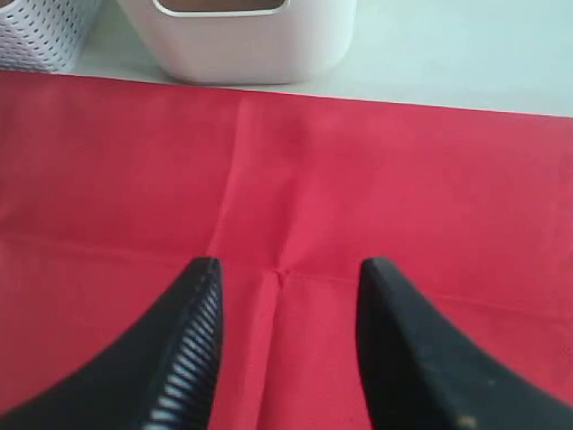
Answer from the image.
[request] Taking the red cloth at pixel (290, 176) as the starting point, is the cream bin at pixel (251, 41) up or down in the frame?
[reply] up
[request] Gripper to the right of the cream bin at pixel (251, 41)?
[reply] yes
